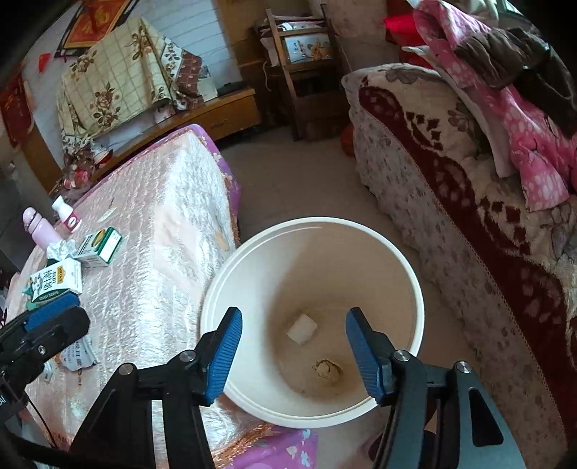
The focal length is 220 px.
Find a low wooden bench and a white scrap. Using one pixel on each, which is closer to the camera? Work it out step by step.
Low wooden bench: pixel (216, 115), depth ≈ 114.5 cm
White scrap: pixel (302, 329), depth ≈ 45.0 cm
Compare the depths: 45.0 < 114.5
Closer to the camera: white scrap
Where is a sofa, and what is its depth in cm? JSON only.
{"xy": [451, 202], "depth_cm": 31.7}
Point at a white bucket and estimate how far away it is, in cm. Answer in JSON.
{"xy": [404, 274], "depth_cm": 23.4}
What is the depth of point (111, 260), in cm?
24.1
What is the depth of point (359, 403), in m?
0.171
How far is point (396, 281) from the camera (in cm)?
25.4
